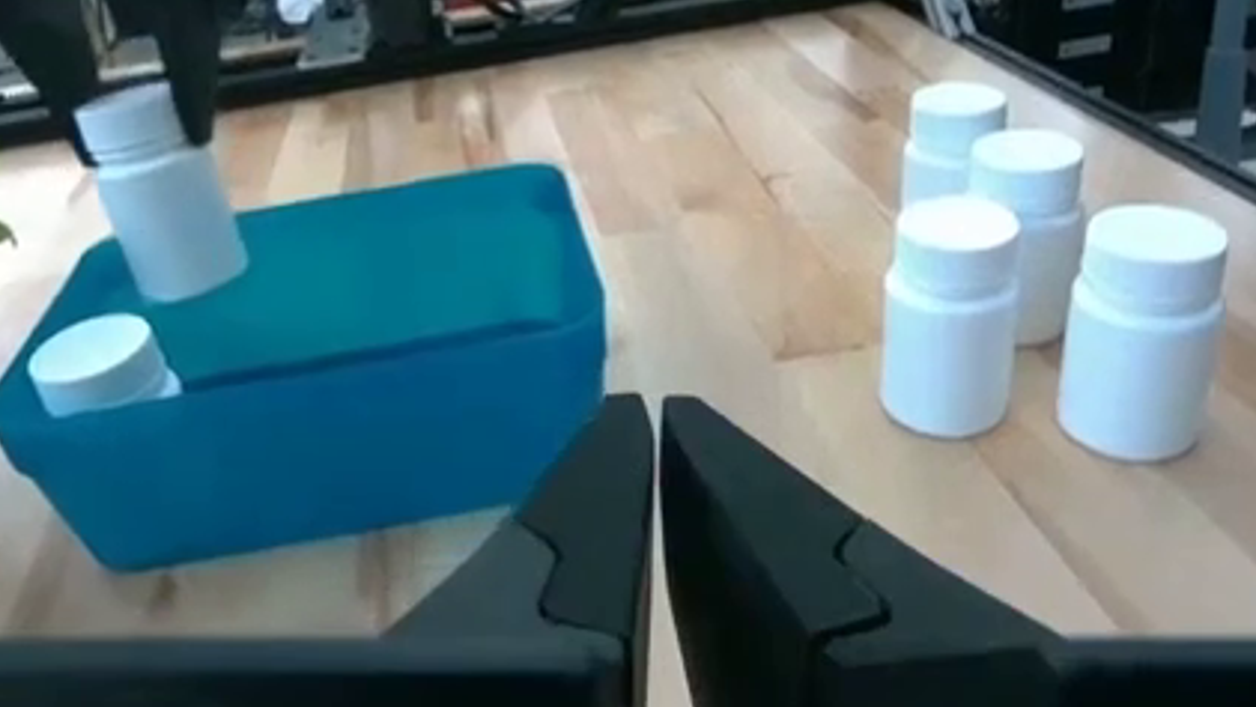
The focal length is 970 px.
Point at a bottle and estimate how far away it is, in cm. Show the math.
Position in the image: (953, 272)
Endpoints: (944, 437), (954, 199)
Apparent size = sqrt((954 - 944)**2 + (437 - 199)**2) = 238 px
Physical size ~ 7.9 cm
Distance from the camera = focal length * physical size / apparent size = 970 * 7.9 / 238 = 32.2 cm
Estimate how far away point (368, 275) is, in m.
0.409
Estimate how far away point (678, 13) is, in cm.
77.4
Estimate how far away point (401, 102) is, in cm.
70.7
